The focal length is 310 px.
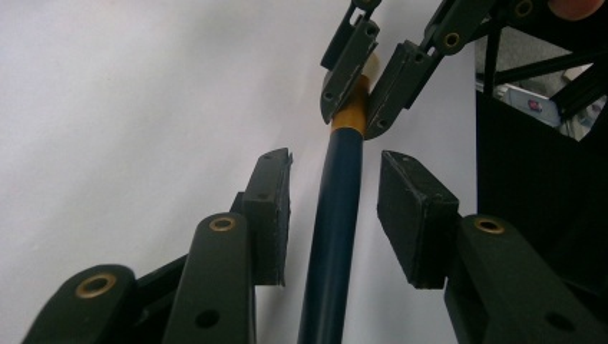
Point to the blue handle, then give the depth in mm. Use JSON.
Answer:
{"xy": [333, 237], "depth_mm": 82}

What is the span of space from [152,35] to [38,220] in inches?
4.58

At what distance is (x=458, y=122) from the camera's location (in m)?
0.19

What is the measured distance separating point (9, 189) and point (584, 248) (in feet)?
0.91

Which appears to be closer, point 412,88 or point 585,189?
point 412,88

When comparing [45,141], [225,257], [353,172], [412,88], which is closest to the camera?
[225,257]

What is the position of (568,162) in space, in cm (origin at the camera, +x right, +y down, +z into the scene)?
(16.3, -0.6, 19.0)

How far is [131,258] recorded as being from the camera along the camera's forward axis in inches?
4.89

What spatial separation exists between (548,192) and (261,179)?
178 mm

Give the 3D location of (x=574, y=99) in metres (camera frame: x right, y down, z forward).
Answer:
(1.026, -0.276, 1.173)

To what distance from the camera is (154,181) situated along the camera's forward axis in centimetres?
14.1

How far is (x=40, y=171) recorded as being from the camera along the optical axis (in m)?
0.13

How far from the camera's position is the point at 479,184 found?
17.1 centimetres

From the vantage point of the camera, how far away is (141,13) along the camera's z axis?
0.617 feet

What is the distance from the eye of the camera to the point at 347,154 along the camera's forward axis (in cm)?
9.6

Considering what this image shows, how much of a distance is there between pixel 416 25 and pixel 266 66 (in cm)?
12.1

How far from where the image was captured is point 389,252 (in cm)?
14.4

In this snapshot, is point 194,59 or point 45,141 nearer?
point 45,141
